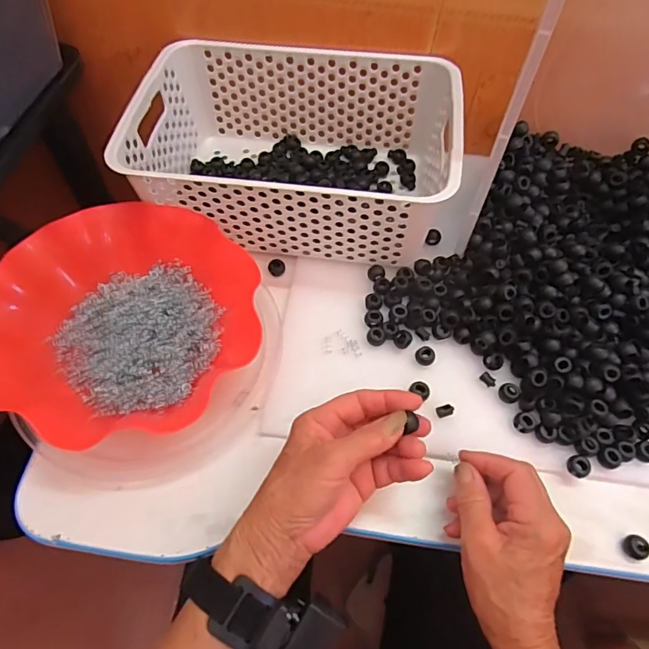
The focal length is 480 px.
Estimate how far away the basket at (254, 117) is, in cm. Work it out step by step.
Edges: (108, 141), (462, 167)
Real size ≈ 37.0 cm
Apparent size = √((462 − 108)² + (167 − 141)²) = 355 px
Depth = focal length × real size / apparent size = 480 × 37.0 / 355 = 50.0 cm
